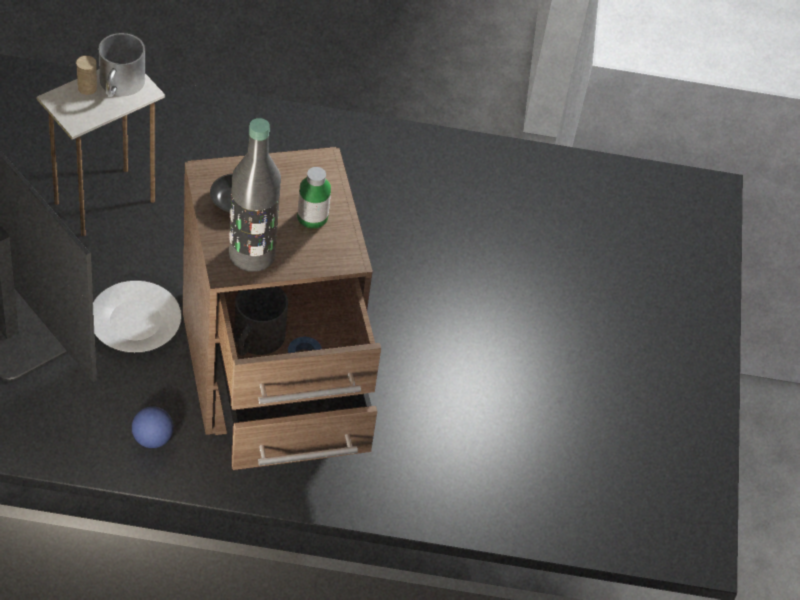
Find the distance between the plate located at (x=136, y=316) and the camera. I need it in metres. No need to be exact. 3.4 m
need distance the bottle located at (x=314, y=199) to the plate located at (x=136, y=316)
I need it in metres. No need to be exact. 0.6 m
Find the distance between the mug located at (x=122, y=64) and the camera. I need it in metres. No need to be exact. 3.3 m
What's the z-distance of the spot at pixel (x=136, y=516) from the camera? I need it in metres. No need to be exact. 4.1 m
